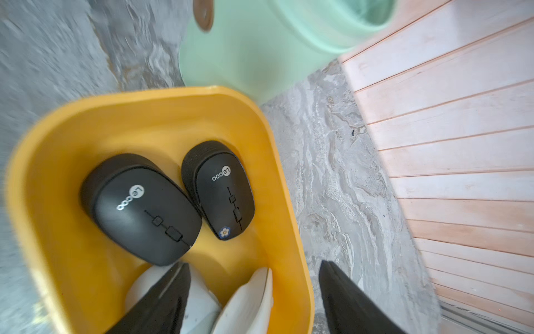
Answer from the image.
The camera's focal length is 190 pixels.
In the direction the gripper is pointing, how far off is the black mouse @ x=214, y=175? ~8.3 centimeters
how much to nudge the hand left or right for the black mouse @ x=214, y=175 left: 3.9 centimeters
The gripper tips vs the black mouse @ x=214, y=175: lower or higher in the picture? lower
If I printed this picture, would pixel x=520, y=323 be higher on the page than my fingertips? no
